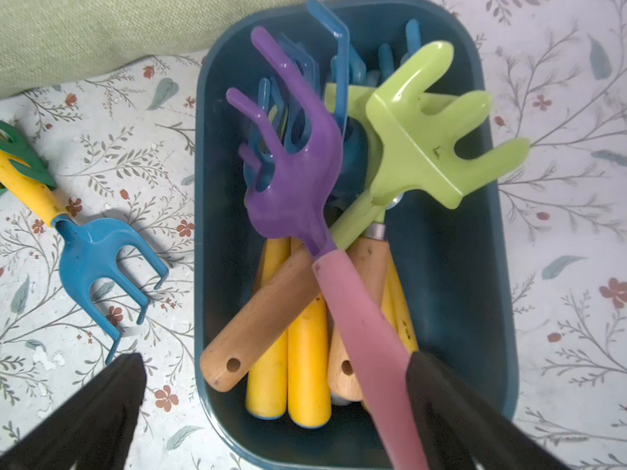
Compute the distance from the fingertips to the dark teal storage box near 447,245. -> 15.4 cm.
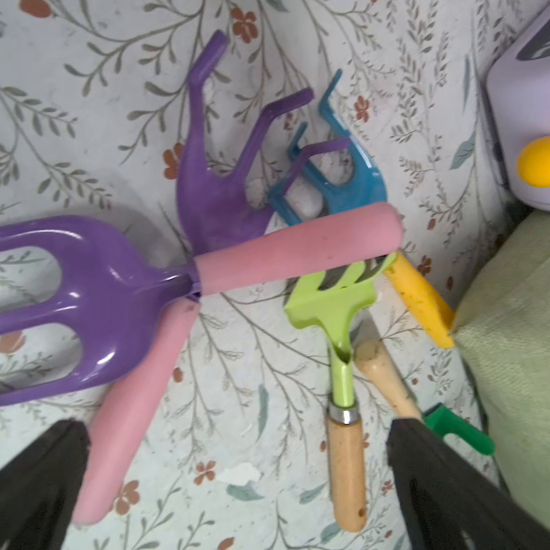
Compute the distance from the fingertips to the yellow handle near 427,307. -> 19.0 cm.
